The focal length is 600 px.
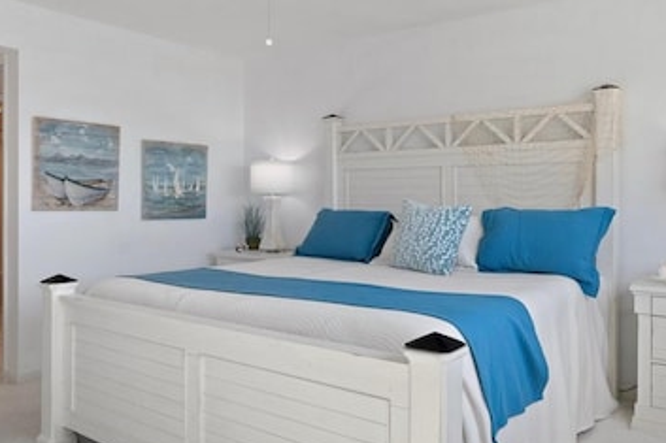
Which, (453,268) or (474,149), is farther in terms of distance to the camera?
(474,149)

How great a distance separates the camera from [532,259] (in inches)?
128

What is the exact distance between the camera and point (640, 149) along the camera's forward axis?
356 cm

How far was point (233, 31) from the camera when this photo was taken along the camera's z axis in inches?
182

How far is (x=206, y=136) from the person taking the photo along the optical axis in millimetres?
5287

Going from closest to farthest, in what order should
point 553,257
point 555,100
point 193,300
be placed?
point 193,300 < point 553,257 < point 555,100

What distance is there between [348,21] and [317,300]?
8.64 feet

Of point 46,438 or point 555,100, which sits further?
point 555,100

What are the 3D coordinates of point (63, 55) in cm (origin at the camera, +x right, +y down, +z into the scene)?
(-189, -116, 421)

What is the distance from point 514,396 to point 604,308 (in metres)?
1.68

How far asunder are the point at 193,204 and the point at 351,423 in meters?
3.64

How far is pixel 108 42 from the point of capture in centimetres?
449

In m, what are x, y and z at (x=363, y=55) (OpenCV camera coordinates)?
(0.24, -1.33, 4.78)

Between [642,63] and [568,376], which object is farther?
[642,63]

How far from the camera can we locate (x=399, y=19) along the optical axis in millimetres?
4264

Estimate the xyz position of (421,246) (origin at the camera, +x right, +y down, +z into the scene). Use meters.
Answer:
(0.51, 0.14, 3.42)

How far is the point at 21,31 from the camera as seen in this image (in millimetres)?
3959

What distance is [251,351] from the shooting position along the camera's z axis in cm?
212

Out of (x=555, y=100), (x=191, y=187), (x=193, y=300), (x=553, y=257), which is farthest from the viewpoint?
(x=191, y=187)

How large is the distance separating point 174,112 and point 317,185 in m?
1.34

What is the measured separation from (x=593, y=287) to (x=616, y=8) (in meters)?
1.74

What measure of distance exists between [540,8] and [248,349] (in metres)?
3.04

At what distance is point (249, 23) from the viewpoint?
14.5 feet
